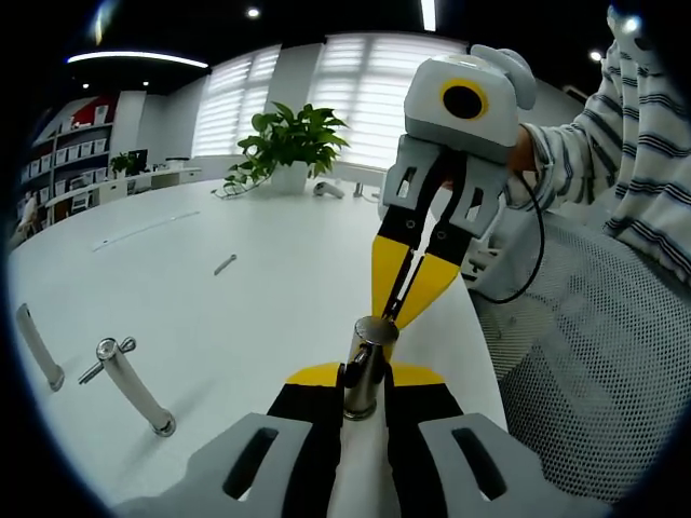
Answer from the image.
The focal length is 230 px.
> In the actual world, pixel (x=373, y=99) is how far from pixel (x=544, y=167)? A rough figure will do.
The real-world distance between pixel (x=373, y=99) and pixel (x=544, y=167) is approximately 252 cm.
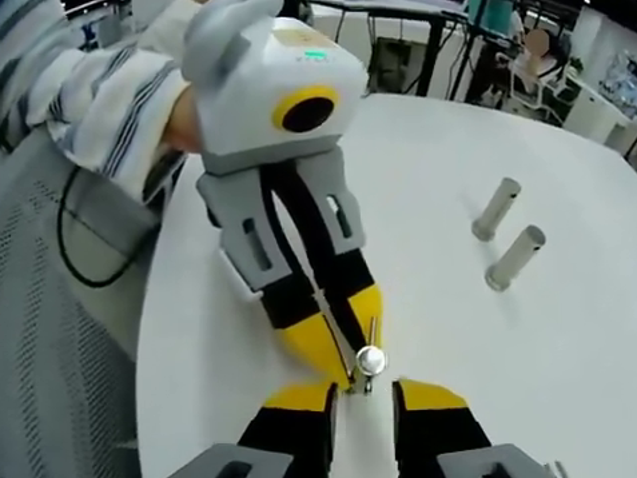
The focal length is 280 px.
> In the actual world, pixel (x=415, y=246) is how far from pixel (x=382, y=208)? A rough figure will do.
The real-world distance between pixel (x=415, y=246) and pixel (x=382, y=208) is approximately 5 cm.
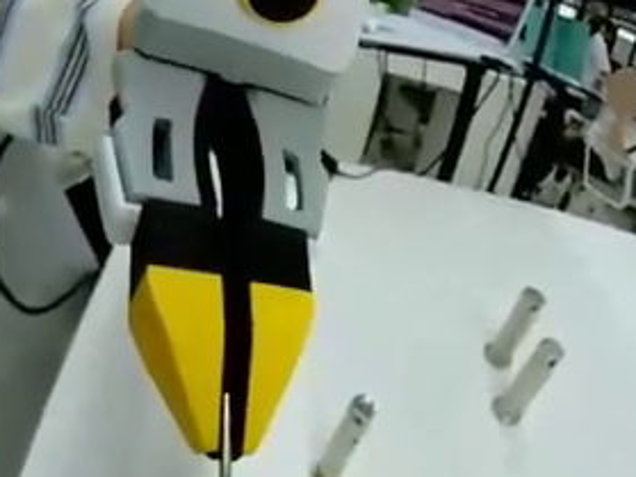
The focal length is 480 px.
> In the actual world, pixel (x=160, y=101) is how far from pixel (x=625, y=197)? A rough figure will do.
The real-world distance between pixel (x=160, y=101) and pixel (x=625, y=197) is approximately 254 cm.
